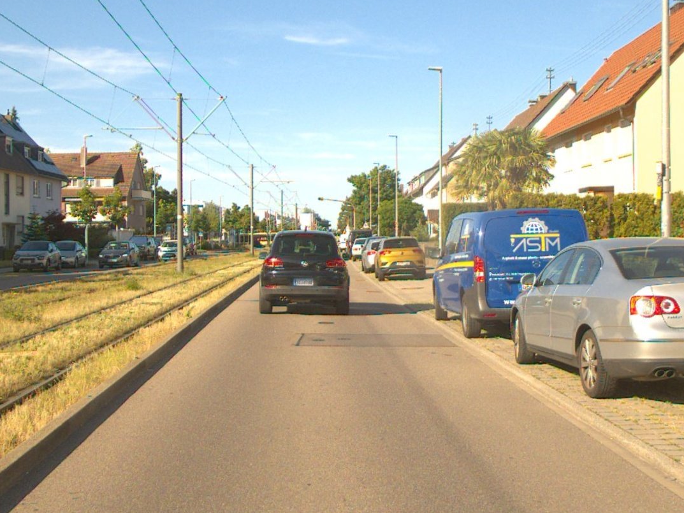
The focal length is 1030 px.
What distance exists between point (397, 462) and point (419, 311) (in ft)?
47.9

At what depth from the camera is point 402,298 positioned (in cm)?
2660

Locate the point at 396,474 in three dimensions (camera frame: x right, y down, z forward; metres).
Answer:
(0.36, 1.37, 6.82)

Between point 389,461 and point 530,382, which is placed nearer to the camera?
point 389,461

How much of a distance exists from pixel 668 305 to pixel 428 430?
253cm

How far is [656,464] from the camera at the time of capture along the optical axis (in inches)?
283

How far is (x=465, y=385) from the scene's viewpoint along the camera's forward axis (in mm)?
10889

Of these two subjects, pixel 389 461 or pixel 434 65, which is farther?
pixel 434 65

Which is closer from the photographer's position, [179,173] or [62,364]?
[62,364]

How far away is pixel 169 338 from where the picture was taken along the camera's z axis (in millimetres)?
14232

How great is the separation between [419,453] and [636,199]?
1040 inches

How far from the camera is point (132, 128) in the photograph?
1668 inches

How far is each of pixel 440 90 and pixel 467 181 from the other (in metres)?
5.07

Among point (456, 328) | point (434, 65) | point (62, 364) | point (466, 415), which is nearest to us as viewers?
point (466, 415)

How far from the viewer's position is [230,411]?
9.11 m

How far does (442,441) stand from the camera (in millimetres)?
7816

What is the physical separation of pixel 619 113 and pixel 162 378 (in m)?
32.4

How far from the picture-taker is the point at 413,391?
1043 centimetres

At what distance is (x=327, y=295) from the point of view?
792 inches

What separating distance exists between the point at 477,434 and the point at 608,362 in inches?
83.6

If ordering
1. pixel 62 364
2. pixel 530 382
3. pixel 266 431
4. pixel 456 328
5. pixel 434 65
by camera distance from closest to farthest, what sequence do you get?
pixel 266 431, pixel 530 382, pixel 62 364, pixel 456 328, pixel 434 65

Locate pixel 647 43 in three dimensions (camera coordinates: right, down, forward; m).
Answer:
(13.44, -8.93, 45.32)

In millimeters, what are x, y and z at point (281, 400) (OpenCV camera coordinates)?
(-569, 1283, 9630)
